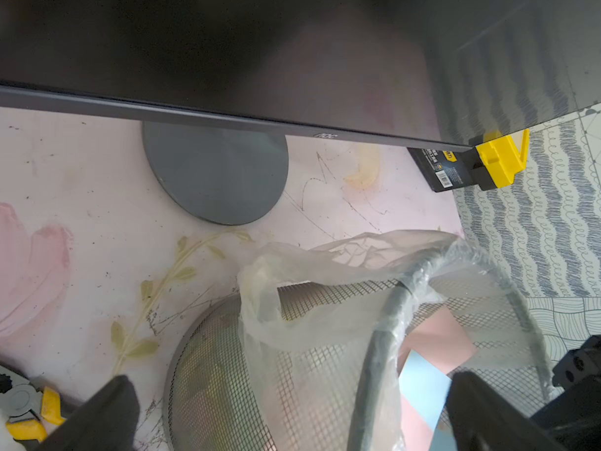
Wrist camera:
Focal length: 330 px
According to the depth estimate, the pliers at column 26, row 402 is 0.252m from the camera.
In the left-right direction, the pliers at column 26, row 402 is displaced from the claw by 0.202m left.
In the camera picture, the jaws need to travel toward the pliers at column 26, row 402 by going down.
